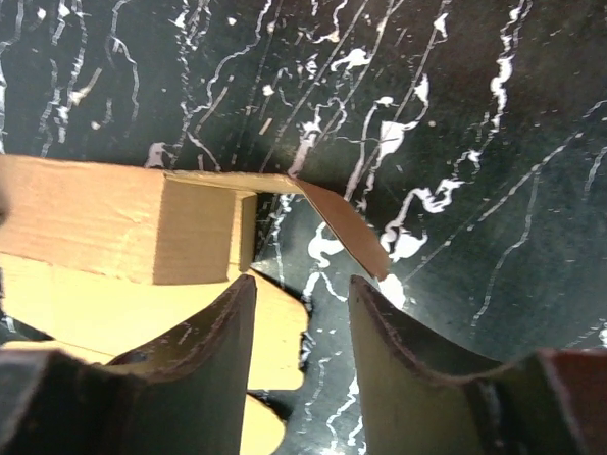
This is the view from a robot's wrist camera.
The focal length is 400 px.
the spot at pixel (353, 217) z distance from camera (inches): 9
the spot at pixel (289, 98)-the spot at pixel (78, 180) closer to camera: spot at pixel (78, 180)
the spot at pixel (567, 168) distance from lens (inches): 8
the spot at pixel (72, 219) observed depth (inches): 7
